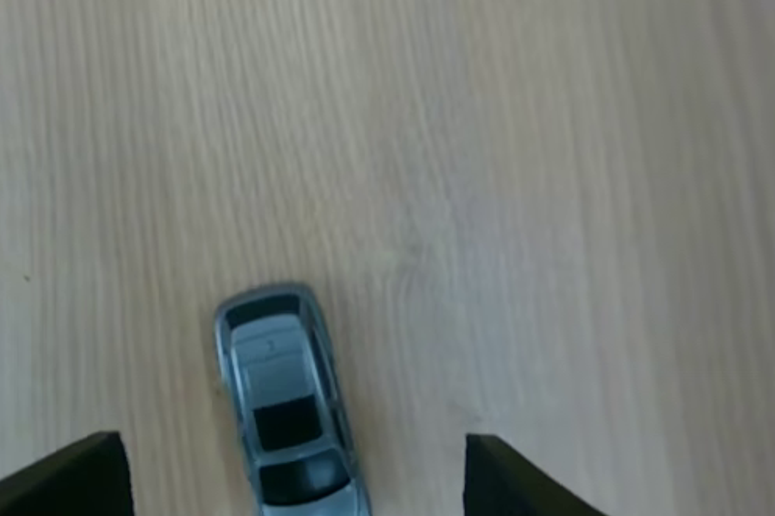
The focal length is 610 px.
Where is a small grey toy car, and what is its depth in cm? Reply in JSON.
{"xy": [287, 424], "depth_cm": 13.4}
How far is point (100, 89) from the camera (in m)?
0.155
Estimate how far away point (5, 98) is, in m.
0.152
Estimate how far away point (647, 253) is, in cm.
17.1
